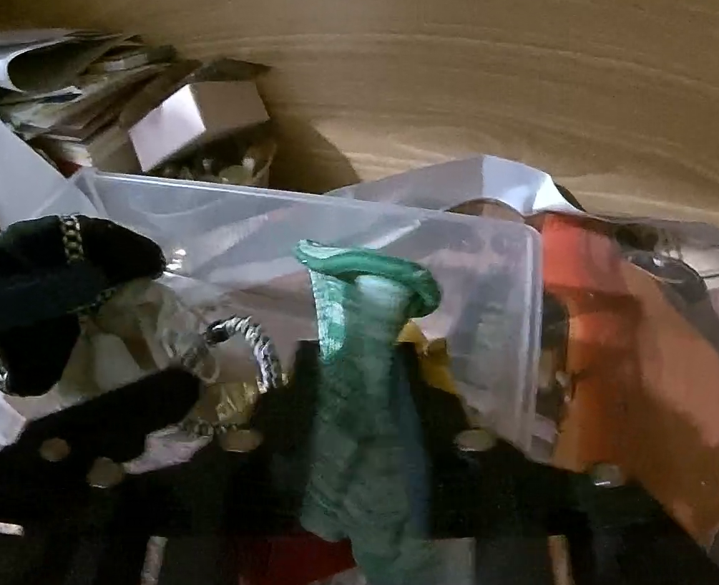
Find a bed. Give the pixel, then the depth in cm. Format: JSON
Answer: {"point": null, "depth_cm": null}
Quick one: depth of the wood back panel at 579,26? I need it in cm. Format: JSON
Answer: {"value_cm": 18.3}
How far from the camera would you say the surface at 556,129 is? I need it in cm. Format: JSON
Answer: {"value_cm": 23.3}
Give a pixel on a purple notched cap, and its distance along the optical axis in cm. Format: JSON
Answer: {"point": null, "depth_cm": null}
